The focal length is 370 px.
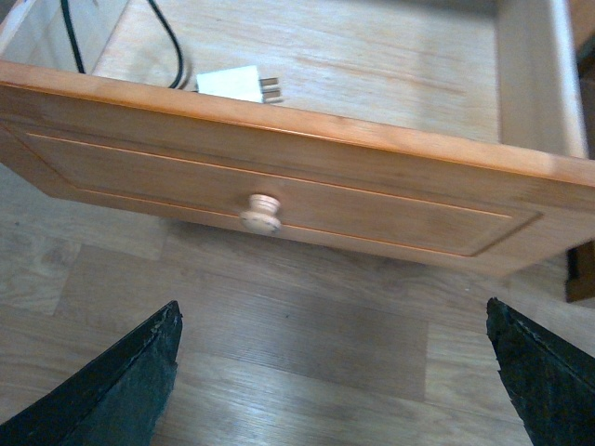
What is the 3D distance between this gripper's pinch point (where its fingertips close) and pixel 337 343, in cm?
44.3

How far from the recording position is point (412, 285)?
55.2cm

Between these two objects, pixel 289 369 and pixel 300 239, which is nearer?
pixel 300 239

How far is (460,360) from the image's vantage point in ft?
1.694

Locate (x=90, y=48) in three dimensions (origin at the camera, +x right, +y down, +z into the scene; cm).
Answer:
(-16.2, -14.0, 28.6)

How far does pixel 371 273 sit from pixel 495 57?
1.071 feet

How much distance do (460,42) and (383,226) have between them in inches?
8.31

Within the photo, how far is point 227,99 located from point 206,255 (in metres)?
0.417

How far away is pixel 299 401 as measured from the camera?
1.609 feet

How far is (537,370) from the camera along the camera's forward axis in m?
0.079

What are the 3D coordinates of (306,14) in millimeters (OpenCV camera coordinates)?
(7, -193, 332)

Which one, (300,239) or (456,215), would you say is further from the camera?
(300,239)

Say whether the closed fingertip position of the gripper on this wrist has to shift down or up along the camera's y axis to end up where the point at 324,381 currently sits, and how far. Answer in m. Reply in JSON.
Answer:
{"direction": "down", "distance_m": 0.186}

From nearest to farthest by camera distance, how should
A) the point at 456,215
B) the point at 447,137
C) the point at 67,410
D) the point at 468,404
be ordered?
the point at 67,410 → the point at 447,137 → the point at 456,215 → the point at 468,404

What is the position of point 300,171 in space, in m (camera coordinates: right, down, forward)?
(0.001, -0.029, 0.190)

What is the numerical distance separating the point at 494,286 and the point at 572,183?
449 mm

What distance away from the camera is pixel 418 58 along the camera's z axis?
1.051ft

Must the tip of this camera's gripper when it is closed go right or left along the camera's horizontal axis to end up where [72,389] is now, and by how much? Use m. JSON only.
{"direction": "left", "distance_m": 0.050}

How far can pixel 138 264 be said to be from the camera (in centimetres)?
55.0

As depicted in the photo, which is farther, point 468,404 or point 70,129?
point 468,404

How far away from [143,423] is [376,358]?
18.74 inches

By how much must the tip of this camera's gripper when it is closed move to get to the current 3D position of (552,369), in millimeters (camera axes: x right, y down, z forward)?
(44, 6, -26)

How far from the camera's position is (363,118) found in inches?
11.68

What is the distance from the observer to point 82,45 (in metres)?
0.276

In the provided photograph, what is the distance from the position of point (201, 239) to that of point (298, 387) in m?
0.258

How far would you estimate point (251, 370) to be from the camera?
0.502m

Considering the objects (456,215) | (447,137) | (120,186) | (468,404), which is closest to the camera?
(447,137)
